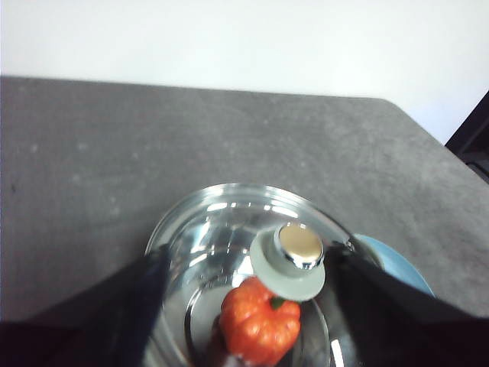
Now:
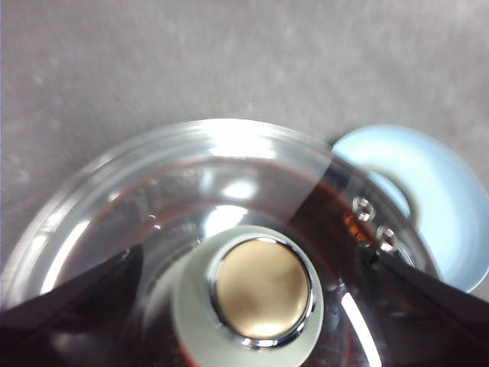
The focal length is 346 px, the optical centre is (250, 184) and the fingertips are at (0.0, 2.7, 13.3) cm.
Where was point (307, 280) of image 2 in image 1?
[320, 244]
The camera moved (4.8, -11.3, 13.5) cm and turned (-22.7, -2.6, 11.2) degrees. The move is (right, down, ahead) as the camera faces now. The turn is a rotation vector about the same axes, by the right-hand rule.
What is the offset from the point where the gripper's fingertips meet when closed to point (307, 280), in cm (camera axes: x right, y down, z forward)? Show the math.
Same point in image 1: (320, 244)
Lens distortion: small
Without the rotation = (320, 244) rotated by (22.7, 2.6, -11.2) degrees = (335, 89)
Parallax in y = 89 - 280 = -191 px
Pixels from centre = 89 - 184 = -95 px
Depth = (focal length × move down - pixels from centre × move ahead) / parallax = (346 × (-11.3) - (-95) × 13.5) / (-191) = (-3909.8 - (-1282.5)) / (-191) = -2627.3 / (-191) = 13.8 cm
Right of the camera = (x - centre x) × depth / focal length = (307 - 250) × 13.8 / 346 = 2.3 cm
Down from the camera = (y - centre y) × depth / focal length = (280 - 184) × 13.8 / 346 = 3.8 cm
Offset = (right, down, depth) - fingertips = (2.3, 3.8, 13.8) - (0.0, 2.7, 13.3) = (2.3, 1.1, 0.5) cm
If I closed now, would that point be between the fingertips? maybe
